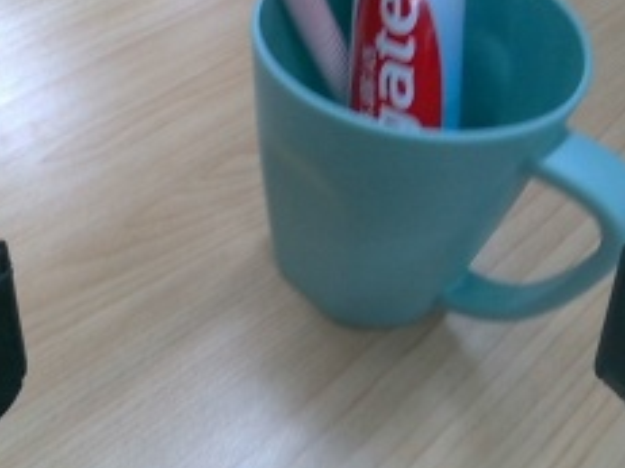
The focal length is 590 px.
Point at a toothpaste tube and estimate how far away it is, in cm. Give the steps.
Location: (407, 52)
Opposite edges: (353, 33), (462, 39)
Span in pixels = √((462 - 353)² + (39 - 33)²) = 109 px
Real span ≈ 2.9 cm
Depth = focal length · real span / span in pixels = 590 · 2.9 / 109 = 15.7 cm
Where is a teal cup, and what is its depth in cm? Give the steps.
Location: (390, 198)
Opposite edges: (264, 173), (566, 126)
Span in pixels = √((566 - 264)² + (173 - 126)²) = 306 px
Real span ≈ 8.0 cm
Depth = focal length · real span / span in pixels = 590 · 8.0 / 306 = 15.4 cm
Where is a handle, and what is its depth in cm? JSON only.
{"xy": [583, 169], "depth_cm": 13.5}
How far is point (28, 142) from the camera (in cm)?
26.4
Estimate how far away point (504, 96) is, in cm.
18.3
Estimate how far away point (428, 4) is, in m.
0.148
